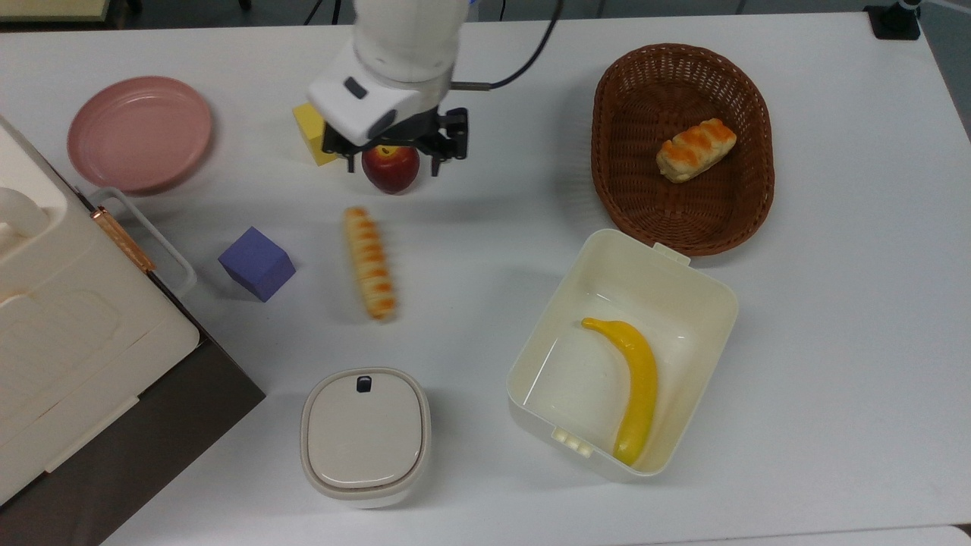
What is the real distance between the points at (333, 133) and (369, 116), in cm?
13.3
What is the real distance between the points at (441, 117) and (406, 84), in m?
0.13
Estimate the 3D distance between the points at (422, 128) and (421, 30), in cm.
15.1
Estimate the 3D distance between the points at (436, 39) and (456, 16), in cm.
2.3
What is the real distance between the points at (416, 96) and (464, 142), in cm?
14.1
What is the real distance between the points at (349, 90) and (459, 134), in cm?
15.3
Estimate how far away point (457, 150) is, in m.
0.71
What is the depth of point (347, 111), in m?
0.55
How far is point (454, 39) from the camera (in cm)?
54.2
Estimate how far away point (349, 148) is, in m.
0.70
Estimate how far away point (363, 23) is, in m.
0.51
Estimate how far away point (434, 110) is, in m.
0.63
